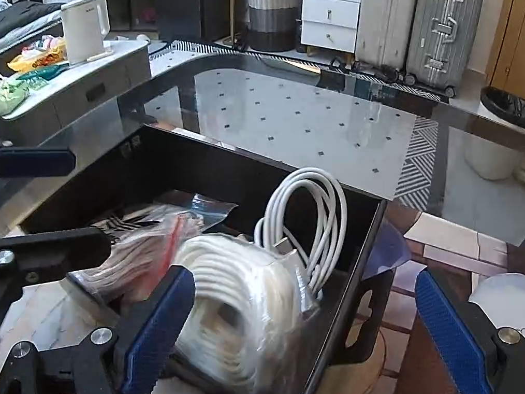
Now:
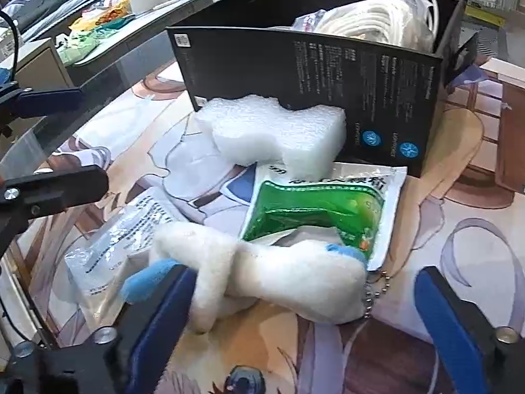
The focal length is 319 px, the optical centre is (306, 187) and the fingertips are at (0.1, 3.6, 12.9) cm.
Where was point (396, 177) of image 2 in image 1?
out of view
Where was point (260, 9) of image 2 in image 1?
[139, 160]
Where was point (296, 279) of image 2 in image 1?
out of view
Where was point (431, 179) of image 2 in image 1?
out of view
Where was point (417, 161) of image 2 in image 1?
out of view
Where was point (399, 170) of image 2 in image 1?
out of view
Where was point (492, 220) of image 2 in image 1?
out of view
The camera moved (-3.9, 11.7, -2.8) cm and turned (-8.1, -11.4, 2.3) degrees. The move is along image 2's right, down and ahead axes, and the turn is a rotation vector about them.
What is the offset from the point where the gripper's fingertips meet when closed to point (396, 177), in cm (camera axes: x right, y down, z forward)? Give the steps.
Same point in image 1: out of view, so can't triangulate
Depth by eye ≈ 16.2 cm
Right of the camera = (x - centre x) · depth / focal length = (396 - 306) · 16.2 / 319 = 4.6 cm
Down from the camera = (y - centre y) · depth / focal length = (177 - 187) · 16.2 / 319 = -0.5 cm
From the fingertips = (right, down, depth) - fingertips = (4.6, -0.5, 16.2) - (0.1, 3.6, 12.9) = (4.5, -4.1, 3.3) cm
Between the fingers? no
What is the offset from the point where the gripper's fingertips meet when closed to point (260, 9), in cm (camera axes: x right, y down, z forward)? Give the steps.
Same point in image 1: (139, 160)
Lens distortion: too large to triangulate
Depth by eye ≈ 25.2 cm
Right of the camera ≈ -4.1 cm
Down from the camera ≈ -16.0 cm
From the fingertips = (right, down, depth) - fingertips = (-4.1, -16.0, 25.2) - (0.1, 3.6, 12.9) = (-4.2, -19.6, 12.3) cm
Between the fingers? no
